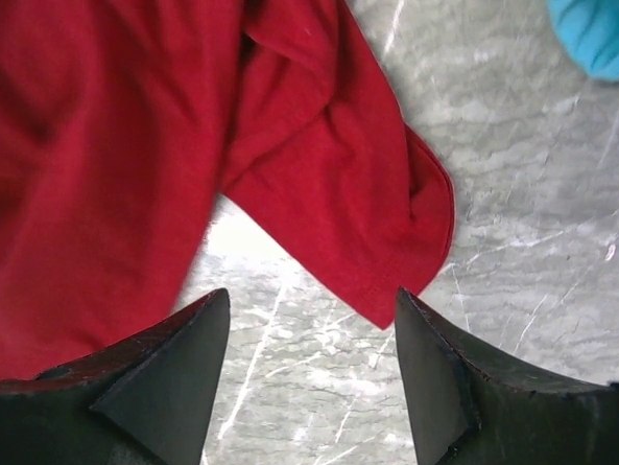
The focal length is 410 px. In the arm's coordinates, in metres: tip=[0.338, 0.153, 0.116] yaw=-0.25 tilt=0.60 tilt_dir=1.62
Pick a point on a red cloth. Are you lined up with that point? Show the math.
Red cloth: pixel (129, 110)
Where the gripper would land if lowered vertically: (351, 230)
Offset right in the image ≈ -0.127 m
Offset up in the image ≈ 0.069 m
Image right, in the arm's axes = (cos(yaw), sin(yaw)) = (cos(-0.25), sin(-0.25)) = (0.969, -0.247)
Image up, in the arm's axes = (-sin(yaw), cos(yaw)) = (0.247, 0.969)
Move = offset right × image right + offset up × image up = -0.127 × (0.969, -0.247) + 0.069 × (0.247, 0.969) = (-0.106, 0.098) m
Goal = tip + move = (0.338, 0.153) + (-0.106, 0.098) = (0.232, 0.251) m
Distance to move = √((-0.106)² + 0.098²) = 0.144 m
Lined up (within 0.02 m)? 0.144 ≥ 0.02, so no
